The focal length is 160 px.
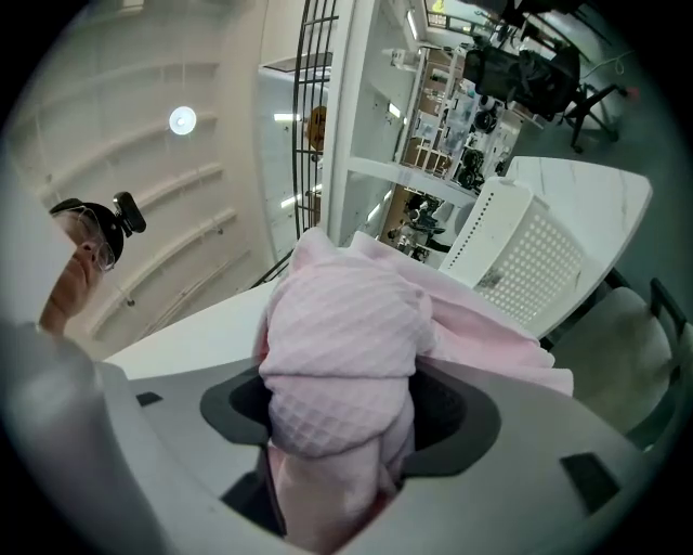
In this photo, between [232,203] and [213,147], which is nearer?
[213,147]

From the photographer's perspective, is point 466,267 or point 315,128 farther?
point 315,128

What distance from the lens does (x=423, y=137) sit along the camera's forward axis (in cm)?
183.7

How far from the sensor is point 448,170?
1994mm

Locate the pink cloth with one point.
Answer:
(348, 369)

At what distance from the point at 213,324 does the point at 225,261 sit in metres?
4.526

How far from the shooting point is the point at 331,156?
235.2 cm

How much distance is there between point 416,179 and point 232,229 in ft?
17.169

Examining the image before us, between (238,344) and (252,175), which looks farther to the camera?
(252,175)

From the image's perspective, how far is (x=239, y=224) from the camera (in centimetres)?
474.6

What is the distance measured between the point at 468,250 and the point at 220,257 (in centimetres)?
595.5

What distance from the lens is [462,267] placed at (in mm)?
475

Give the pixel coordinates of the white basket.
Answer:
[513,255]

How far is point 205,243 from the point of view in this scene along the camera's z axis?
152.12 inches

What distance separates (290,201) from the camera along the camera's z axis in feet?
19.331

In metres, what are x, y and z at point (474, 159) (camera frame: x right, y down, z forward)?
(1.836, -1.606, 1.656)

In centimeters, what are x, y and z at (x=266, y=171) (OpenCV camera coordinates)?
(-245.8, -325.9, 444.4)

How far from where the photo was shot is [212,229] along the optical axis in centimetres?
394.0

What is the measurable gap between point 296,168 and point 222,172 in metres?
2.620
